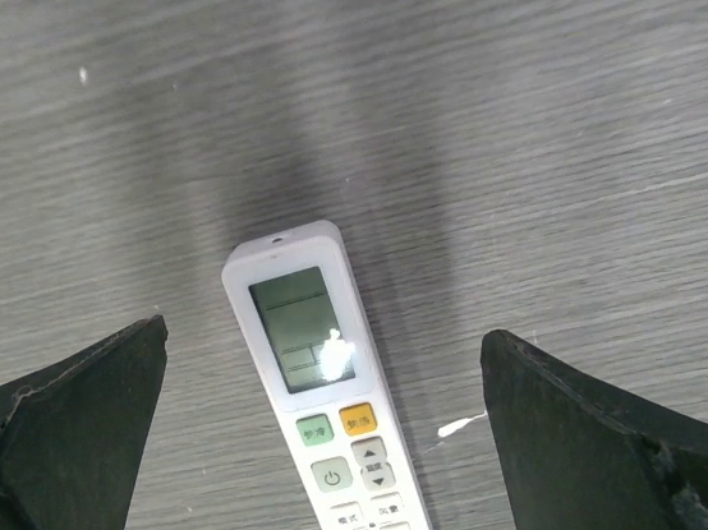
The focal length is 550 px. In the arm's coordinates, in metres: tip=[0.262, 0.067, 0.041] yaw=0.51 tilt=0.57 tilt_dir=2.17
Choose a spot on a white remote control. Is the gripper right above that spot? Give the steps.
White remote control: pixel (289, 280)
Spot straight below the gripper: (323, 319)
Gap right in the image: about -0.011 m
Gap up in the image: about 0.012 m
Image right, in the arm's axes = (cos(yaw), sin(yaw)) = (cos(0.51), sin(0.51)) = (0.873, 0.488)
Image up, in the arm's axes = (-sin(yaw), cos(yaw)) = (-0.488, 0.873)
Move = gap right * image right + gap up * image up = -0.011 * (0.873, 0.488) + 0.012 * (-0.488, 0.873) = (-0.015, 0.005) m
New position = tip + move = (0.262, 0.067) + (-0.015, 0.005) = (0.247, 0.072) m
Distance to move = sqrt((-0.015)^2 + 0.005^2) = 0.016 m
Lined up (within 0.02 m)? 0.016 < 0.02, so yes
